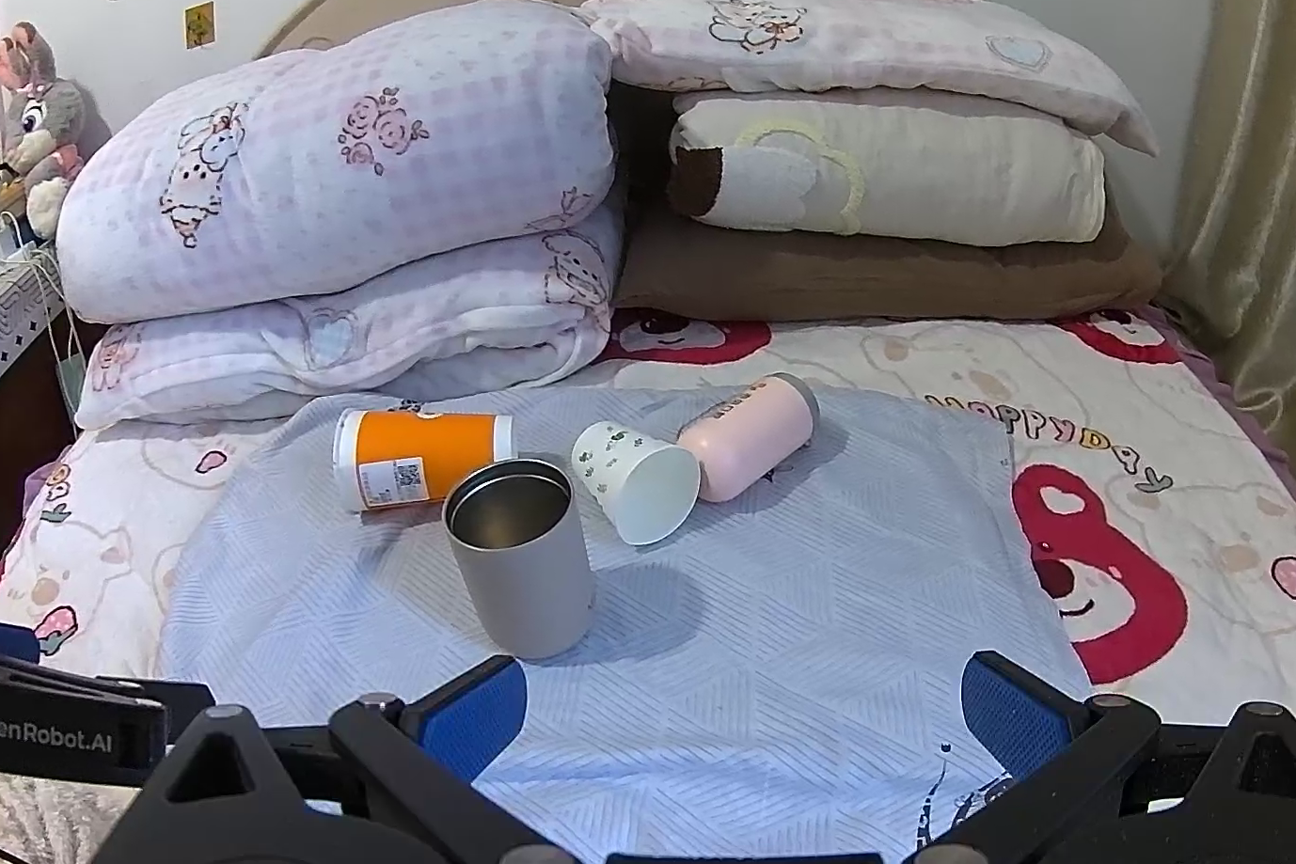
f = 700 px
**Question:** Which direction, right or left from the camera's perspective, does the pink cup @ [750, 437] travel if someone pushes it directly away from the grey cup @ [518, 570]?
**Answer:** right

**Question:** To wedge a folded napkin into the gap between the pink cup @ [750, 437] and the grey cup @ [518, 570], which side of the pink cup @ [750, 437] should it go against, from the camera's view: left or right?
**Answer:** left

